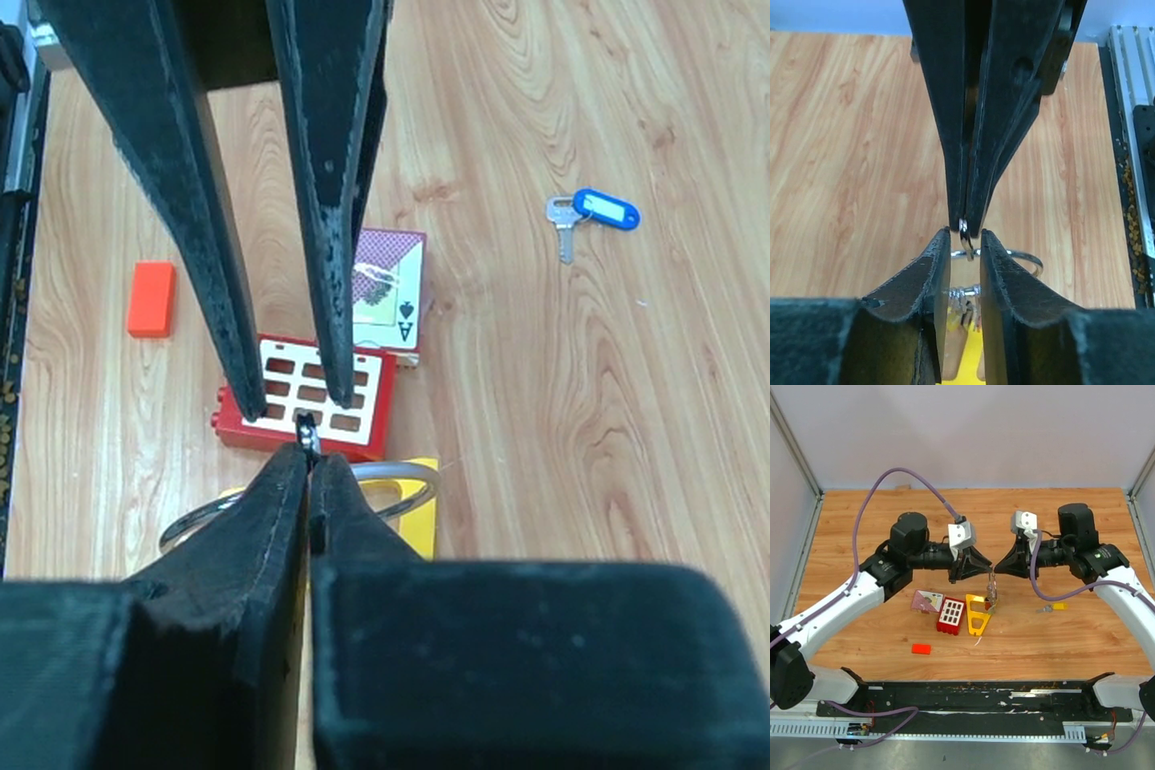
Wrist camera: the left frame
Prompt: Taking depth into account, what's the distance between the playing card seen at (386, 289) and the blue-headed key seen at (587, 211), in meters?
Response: 0.161

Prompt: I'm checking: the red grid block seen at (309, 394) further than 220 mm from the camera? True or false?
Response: True

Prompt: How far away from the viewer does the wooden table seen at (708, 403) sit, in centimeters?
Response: 44.6

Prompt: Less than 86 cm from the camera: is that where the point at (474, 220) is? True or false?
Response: True

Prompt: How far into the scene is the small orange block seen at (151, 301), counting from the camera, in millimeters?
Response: 438

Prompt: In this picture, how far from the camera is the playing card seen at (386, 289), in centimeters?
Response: 44.0

